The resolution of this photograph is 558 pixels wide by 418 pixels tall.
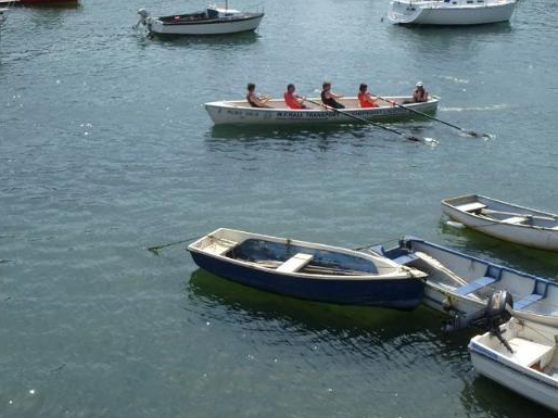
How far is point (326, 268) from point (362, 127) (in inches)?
568

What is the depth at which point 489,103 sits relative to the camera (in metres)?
38.7

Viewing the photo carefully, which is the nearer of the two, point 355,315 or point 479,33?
point 355,315

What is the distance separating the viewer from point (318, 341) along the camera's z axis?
18.2 m

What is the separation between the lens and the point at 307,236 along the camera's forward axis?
75.4 feet

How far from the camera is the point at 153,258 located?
833 inches

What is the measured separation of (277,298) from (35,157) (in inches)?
489

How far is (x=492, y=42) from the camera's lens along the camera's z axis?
54.9 metres

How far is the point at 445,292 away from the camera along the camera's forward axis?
18838 millimetres

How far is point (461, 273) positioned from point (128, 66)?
90.1 ft

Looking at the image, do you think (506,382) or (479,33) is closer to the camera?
(506,382)

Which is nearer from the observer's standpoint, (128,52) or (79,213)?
(79,213)

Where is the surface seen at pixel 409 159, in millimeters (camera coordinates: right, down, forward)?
(4898, -1904, 30146)

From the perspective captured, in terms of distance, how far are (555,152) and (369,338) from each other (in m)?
16.9

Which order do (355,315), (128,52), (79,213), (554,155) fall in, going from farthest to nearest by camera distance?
(128,52)
(554,155)
(79,213)
(355,315)

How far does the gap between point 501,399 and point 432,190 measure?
453 inches

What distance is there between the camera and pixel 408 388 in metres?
16.8

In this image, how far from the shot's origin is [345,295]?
18.8m

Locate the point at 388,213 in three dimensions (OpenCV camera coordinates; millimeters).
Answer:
(3367, 93, 25073)

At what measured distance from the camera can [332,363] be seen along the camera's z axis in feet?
57.2

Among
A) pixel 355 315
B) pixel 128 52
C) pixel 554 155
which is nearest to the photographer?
pixel 355 315

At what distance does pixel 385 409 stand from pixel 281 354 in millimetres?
2656

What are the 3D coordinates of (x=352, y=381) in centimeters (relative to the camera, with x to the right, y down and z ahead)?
(147, 343, 1683)
